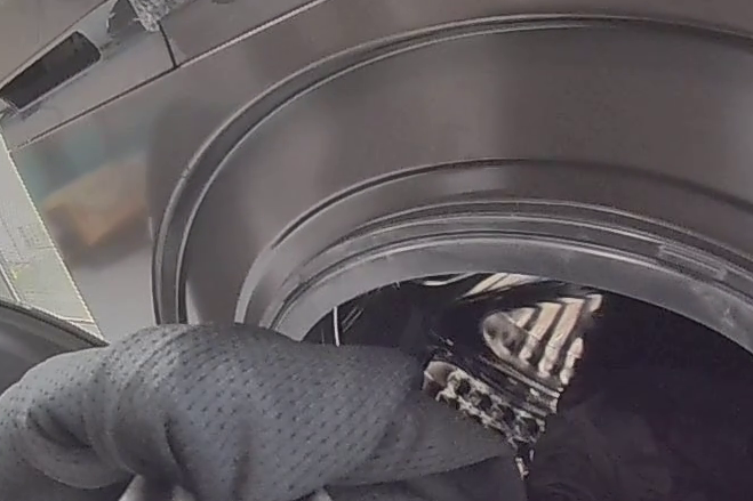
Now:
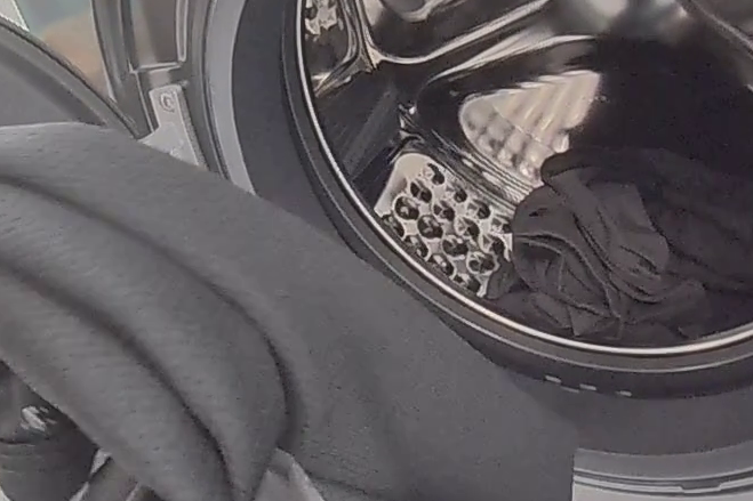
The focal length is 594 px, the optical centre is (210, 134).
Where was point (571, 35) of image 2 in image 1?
hidden
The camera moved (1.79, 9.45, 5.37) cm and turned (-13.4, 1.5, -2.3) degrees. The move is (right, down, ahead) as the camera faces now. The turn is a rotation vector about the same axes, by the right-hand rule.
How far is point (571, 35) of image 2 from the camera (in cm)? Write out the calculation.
Match in image 1: hidden, so can't triangulate
Estimated depth ≈ 42.5 cm
